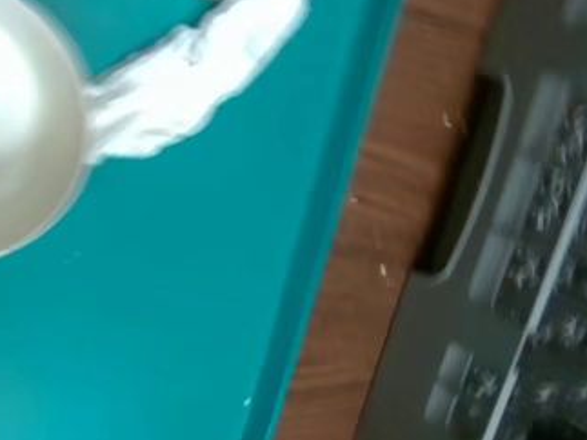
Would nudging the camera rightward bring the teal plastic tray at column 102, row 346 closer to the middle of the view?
no
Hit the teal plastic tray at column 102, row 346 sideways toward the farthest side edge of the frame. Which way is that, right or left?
right
